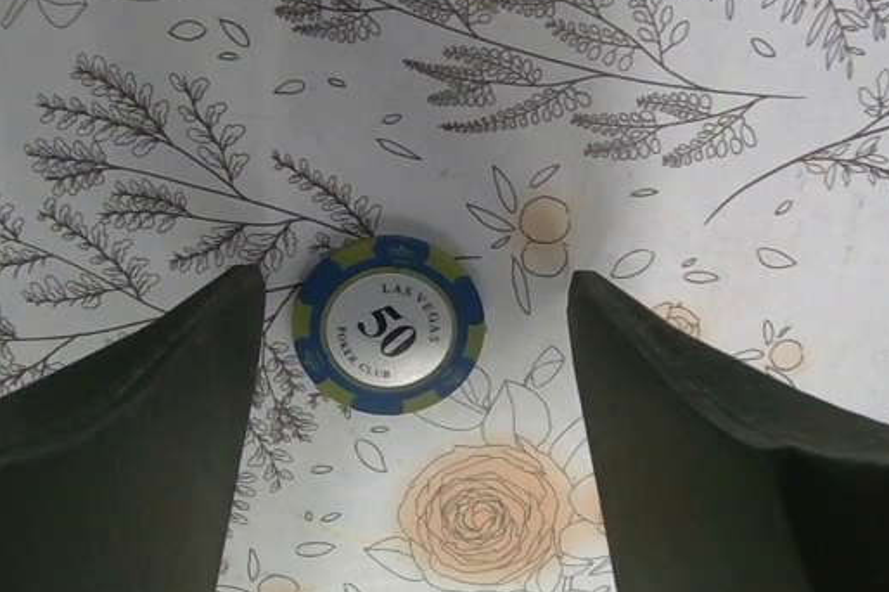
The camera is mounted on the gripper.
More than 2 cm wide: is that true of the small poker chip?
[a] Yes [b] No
a
